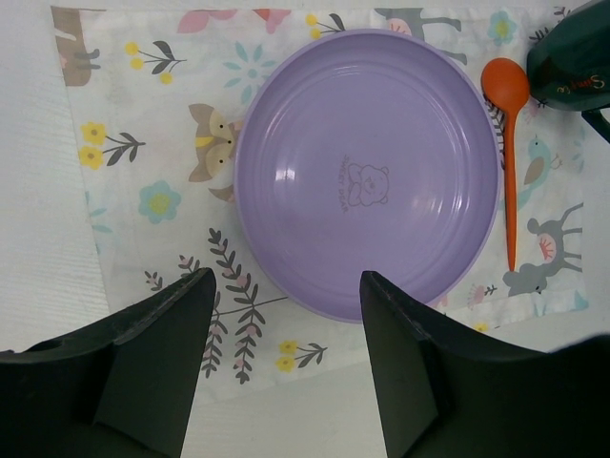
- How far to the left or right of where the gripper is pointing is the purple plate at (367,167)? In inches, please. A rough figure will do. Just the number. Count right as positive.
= 2
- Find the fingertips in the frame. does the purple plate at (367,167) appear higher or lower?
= higher
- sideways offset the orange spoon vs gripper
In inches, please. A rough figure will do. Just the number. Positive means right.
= 7
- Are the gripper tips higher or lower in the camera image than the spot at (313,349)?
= higher
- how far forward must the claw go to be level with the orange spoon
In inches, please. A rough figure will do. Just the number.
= 8
